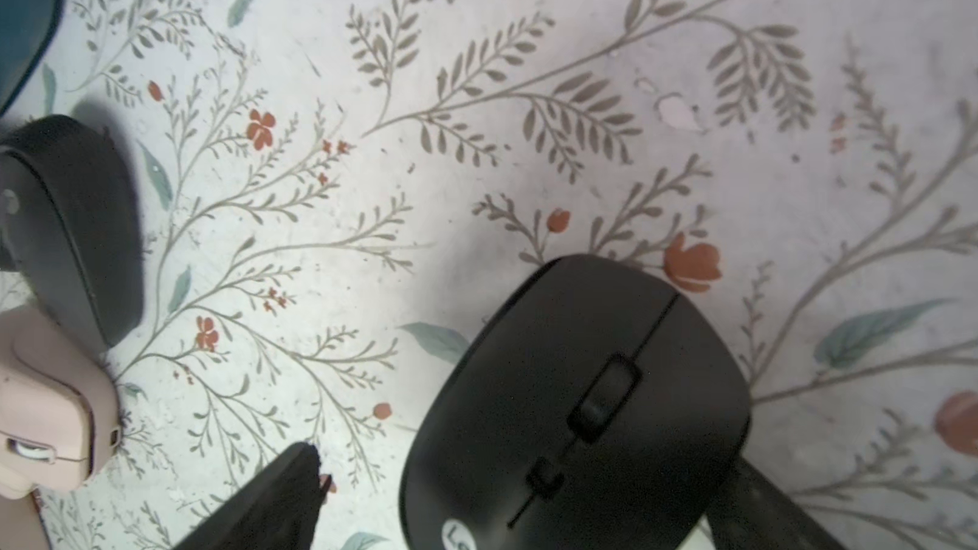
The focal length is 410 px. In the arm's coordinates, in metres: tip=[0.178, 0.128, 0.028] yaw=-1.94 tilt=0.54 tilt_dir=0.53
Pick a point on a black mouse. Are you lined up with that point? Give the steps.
Black mouse: pixel (578, 467)
Where the gripper would land: (513, 472)
Offset right in the image ≈ 0.017 m
Offset up in the image ≈ 0.009 m
Image right, in the arm's axes = (cos(yaw), sin(yaw)) = (cos(-1.94), sin(-1.94)) = (-0.361, -0.933)
Image up, in the arm's axes = (-sin(yaw), cos(yaw)) = (0.933, -0.361)
Move = offset right × image right + offset up × image up = 0.017 × (-0.361, -0.933) + 0.009 × (0.933, -0.361) = (0.002, -0.019) m
Goal = tip + move = (0.178, 0.128) + (0.002, -0.019) = (0.180, 0.109) m
Length of the move = √(0.002² + (-0.019)²) = 0.019 m
Lined up (within 0.02 m)? 0.019 < 0.02, so yes
